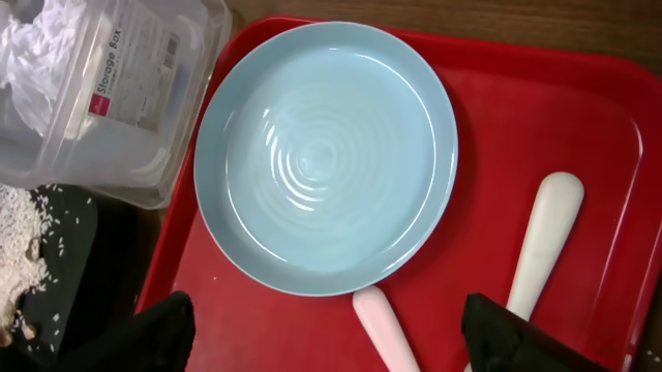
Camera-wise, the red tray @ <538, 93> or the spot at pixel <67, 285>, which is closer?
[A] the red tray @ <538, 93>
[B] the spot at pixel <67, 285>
A
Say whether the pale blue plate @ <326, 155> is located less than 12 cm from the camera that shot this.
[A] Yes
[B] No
B
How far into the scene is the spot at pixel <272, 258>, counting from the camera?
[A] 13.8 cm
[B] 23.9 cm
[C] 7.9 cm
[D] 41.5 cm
B
